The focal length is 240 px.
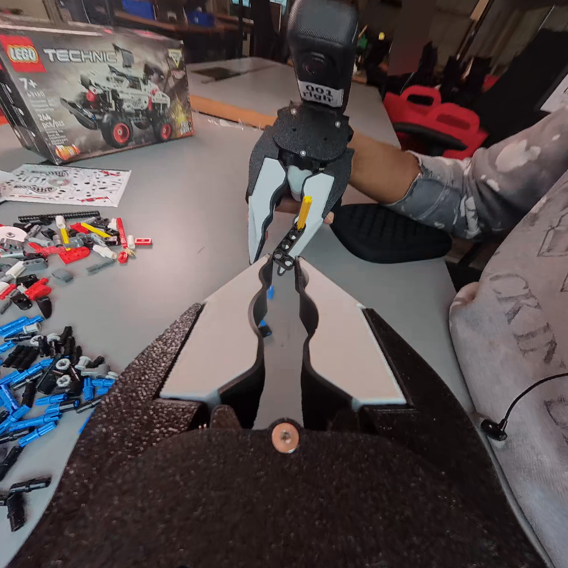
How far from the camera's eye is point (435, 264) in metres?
0.343

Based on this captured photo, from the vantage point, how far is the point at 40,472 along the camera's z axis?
0.448 ft

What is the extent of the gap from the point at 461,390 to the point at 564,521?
0.087 metres

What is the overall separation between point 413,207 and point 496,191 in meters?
0.094

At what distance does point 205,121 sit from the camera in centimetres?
58.8

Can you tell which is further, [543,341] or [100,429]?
[543,341]

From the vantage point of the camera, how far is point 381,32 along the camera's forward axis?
3.717m

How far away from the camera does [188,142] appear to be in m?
0.487

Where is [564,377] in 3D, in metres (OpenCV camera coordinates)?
(0.200, 0.067, 0.170)

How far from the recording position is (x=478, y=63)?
10.965ft

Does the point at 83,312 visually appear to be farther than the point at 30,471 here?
Yes

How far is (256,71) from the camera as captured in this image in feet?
3.392

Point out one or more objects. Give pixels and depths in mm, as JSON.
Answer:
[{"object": "grey table", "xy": [184, 276], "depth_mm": 252}, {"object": "printed sheet", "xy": [64, 184], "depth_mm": 322}, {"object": "black bent beam", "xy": [287, 245], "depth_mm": 154}, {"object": "black cushion", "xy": [390, 233], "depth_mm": 339}, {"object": "yellow axle", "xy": [305, 211], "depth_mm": 150}]

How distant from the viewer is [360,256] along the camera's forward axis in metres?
0.320

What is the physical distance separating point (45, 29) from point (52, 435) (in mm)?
437

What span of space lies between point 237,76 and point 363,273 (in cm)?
98.5

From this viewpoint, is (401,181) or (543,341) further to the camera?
(401,181)

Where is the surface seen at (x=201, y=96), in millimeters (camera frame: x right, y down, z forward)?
(-211, -478, 608)
